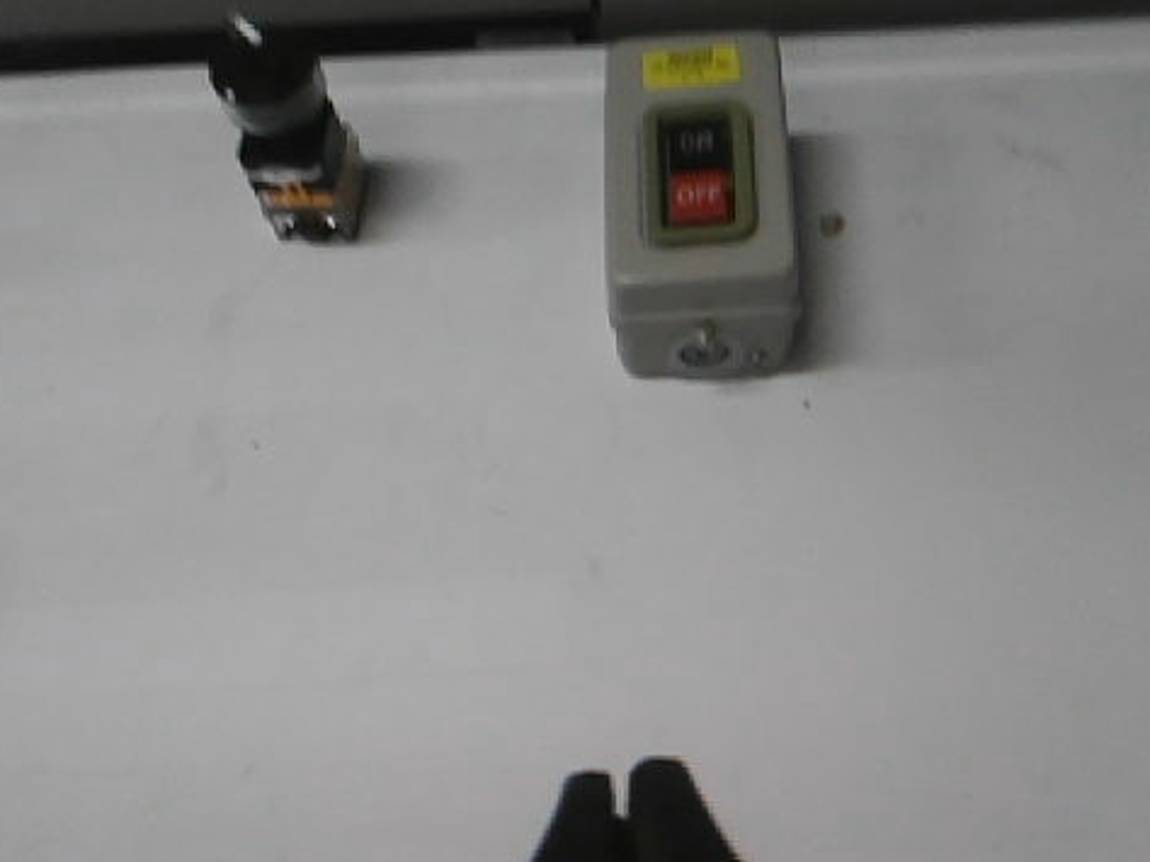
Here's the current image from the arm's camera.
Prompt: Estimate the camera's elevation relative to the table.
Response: It's 33.0cm up.

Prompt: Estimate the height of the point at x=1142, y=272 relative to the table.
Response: It's 0.0cm up.

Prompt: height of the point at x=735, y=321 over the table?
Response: It's 3.2cm up.

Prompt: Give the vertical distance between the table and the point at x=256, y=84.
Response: It's 6.8cm up.

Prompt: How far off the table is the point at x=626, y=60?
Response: It's 5.2cm up.

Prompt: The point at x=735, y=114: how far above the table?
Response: It's 5.4cm up.

